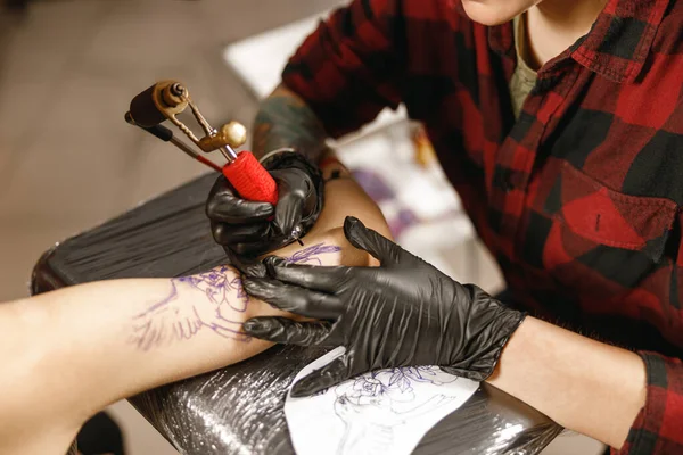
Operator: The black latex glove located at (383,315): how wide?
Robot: 10cm
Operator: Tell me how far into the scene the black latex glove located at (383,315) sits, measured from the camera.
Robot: 72cm
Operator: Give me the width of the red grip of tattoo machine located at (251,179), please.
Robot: 3cm
